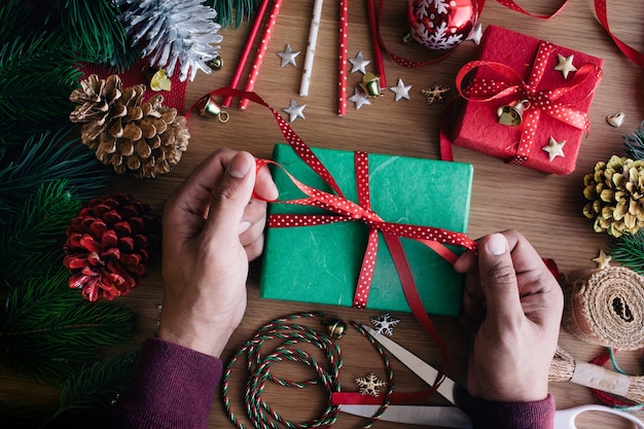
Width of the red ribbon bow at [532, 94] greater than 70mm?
yep
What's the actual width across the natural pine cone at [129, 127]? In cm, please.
approx. 6.3cm
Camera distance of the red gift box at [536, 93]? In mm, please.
approx. 562mm
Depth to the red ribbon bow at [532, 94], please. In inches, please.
approx. 22.1in
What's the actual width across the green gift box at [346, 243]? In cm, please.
approx. 15.6cm
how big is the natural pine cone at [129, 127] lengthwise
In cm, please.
approx. 9.2cm
